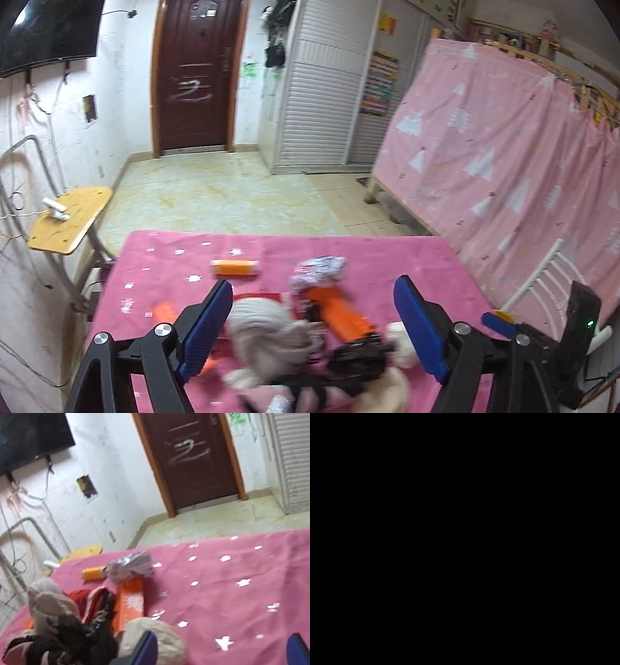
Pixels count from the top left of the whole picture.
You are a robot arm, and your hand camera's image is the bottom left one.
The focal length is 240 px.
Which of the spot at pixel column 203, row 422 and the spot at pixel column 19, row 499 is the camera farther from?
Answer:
the spot at pixel column 203, row 422
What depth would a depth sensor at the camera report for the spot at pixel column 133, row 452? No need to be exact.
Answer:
roughly 258 centimetres
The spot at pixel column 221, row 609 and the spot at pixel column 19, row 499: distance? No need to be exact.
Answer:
roughly 140 centimetres
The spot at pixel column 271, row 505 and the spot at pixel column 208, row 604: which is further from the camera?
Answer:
the spot at pixel column 271, row 505
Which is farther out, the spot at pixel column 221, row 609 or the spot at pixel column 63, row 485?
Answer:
the spot at pixel column 63, row 485
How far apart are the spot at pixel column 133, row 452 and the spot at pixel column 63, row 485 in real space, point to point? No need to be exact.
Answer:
roughly 113 centimetres
